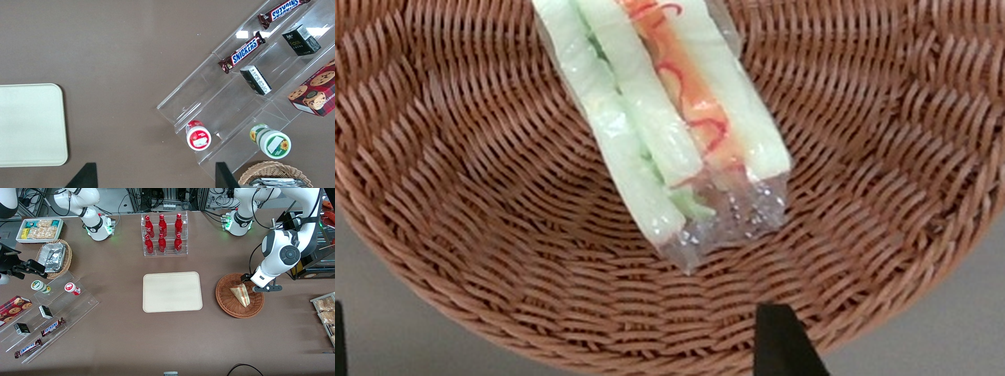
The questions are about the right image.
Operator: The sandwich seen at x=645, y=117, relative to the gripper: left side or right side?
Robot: It's right for the sandwich seen at x=645, y=117.
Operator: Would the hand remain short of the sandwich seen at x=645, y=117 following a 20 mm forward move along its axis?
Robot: Yep.
